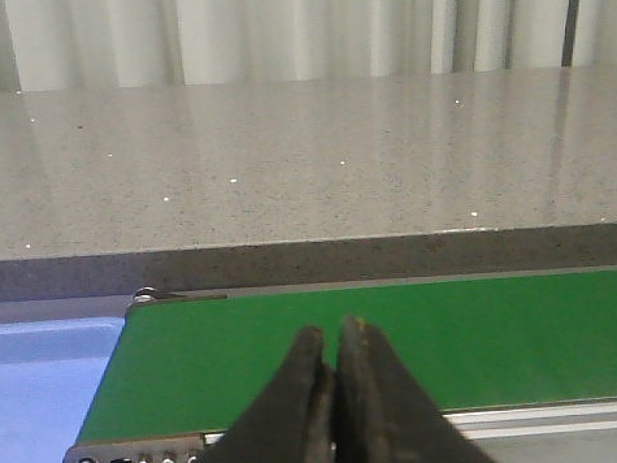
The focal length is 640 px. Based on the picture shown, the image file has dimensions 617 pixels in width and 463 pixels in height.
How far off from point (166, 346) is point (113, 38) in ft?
2.634

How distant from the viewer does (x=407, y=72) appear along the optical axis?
116.4cm

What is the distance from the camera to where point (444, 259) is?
0.557 metres

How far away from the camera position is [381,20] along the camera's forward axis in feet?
3.592

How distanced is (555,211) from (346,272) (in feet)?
0.654

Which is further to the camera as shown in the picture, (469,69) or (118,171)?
(469,69)

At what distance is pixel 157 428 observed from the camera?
1.274 ft

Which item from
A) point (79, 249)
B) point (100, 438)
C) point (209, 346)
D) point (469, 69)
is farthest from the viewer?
point (469, 69)

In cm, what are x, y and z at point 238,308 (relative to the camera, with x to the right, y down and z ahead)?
(-5.4, 6.0, 50.0)

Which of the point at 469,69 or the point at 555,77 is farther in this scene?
the point at 469,69

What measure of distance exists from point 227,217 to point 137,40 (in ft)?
2.113

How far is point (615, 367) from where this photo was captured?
40.8 centimetres

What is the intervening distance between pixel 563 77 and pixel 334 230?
70.9 cm

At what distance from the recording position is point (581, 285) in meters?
0.498

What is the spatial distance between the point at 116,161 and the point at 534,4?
0.778 m

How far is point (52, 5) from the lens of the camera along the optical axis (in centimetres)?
108.0

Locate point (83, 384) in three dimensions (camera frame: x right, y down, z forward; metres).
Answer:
(-0.184, 0.125, 0.538)

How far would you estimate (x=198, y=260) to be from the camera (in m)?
0.553

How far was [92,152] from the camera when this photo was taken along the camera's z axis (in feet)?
2.649

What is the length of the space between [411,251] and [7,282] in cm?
34.5

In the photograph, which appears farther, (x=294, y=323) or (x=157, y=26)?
(x=157, y=26)

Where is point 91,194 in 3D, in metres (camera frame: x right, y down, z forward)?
(-0.224, -0.039, 0.676)

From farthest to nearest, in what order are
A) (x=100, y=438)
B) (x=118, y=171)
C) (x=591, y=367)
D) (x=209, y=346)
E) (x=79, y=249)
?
1. (x=118, y=171)
2. (x=79, y=249)
3. (x=209, y=346)
4. (x=591, y=367)
5. (x=100, y=438)
